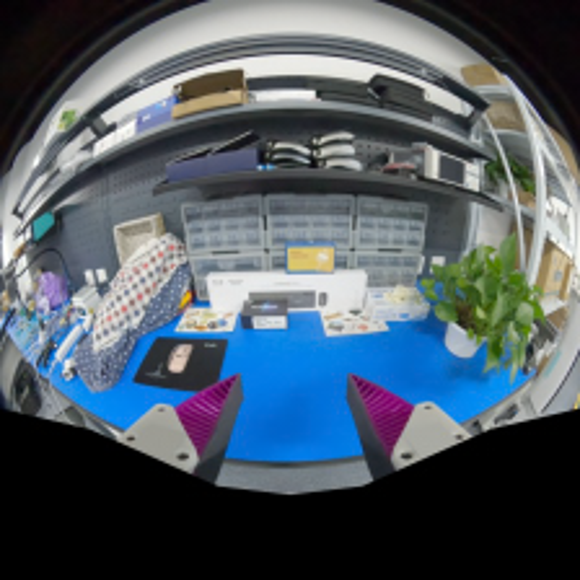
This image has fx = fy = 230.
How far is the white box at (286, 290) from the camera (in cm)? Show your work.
Actual size ≈ 53.6 cm
Opposite edges: (211, 292), (366, 289)
Apparent size = √((366 - 211)² + (292 - 289)²) = 155 px
Depth = focal length × actual size / apparent size = 230 × 53.6 / 155 = 79.5 cm
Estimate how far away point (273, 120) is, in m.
0.667
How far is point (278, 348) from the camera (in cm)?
62.9
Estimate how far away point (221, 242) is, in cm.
74.7
